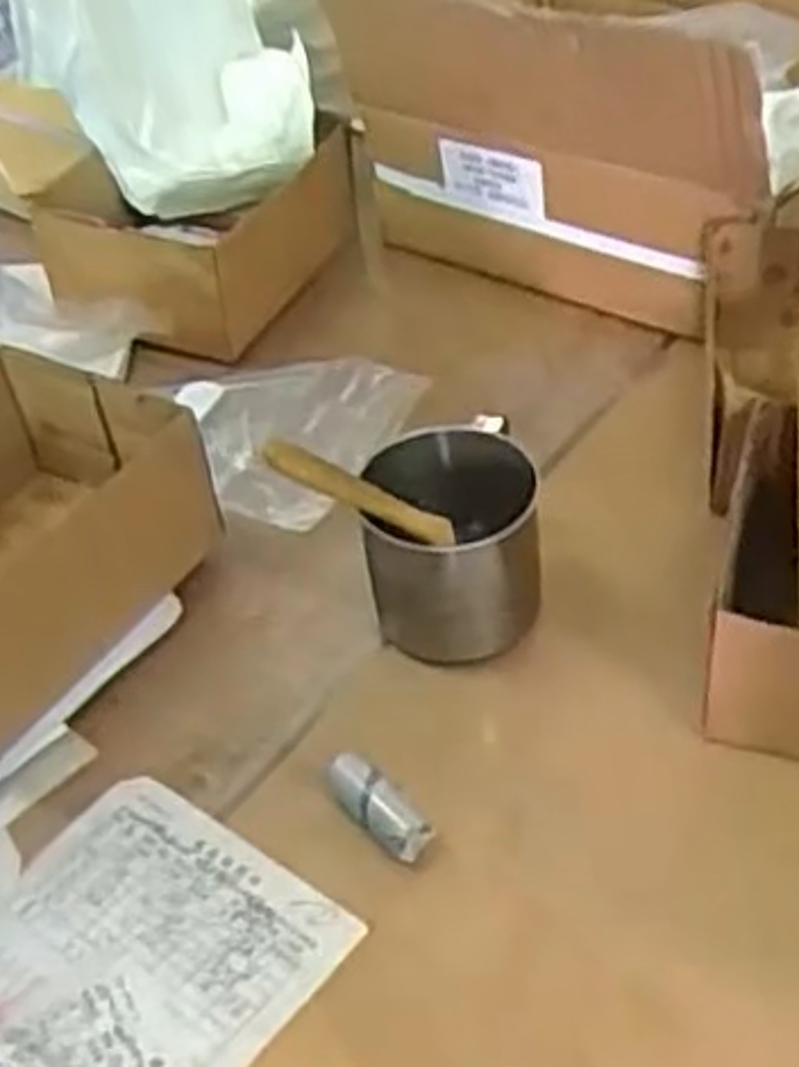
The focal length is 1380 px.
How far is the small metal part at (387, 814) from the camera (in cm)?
62.5
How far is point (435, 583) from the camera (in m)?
0.661
